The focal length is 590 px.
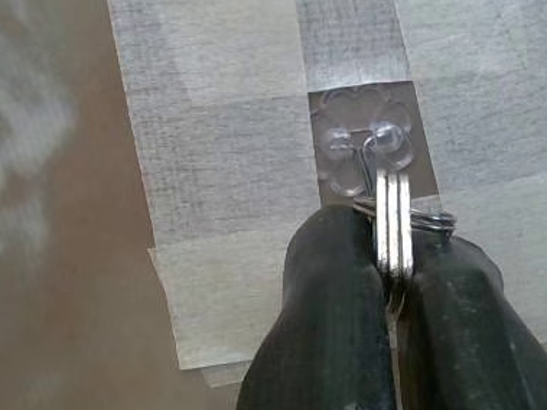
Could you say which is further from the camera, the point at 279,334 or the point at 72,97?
the point at 72,97

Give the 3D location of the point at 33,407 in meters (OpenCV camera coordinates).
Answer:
(-0.051, 0.044, 0.132)

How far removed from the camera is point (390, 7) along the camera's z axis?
11.5 cm

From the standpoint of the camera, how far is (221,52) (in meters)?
0.12

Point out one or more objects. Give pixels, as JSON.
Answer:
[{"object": "silver key ring", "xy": [394, 223]}, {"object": "small clear plastic hook", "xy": [368, 143]}]

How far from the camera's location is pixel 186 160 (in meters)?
0.12

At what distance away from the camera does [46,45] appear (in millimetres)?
114

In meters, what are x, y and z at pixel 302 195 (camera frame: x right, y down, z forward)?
(0.006, -0.002, 0.123)

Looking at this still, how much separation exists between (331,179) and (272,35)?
0.103 ft

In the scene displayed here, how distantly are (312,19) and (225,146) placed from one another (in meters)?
0.03

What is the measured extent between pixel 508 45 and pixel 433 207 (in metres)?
0.04

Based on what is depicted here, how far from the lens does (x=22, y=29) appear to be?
114mm

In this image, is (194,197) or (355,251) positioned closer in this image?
(355,251)

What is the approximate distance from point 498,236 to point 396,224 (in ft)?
0.16

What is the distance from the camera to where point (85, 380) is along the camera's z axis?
0.13m

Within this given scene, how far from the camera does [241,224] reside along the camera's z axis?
0.12 m

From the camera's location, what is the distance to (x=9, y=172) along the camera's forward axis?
120mm
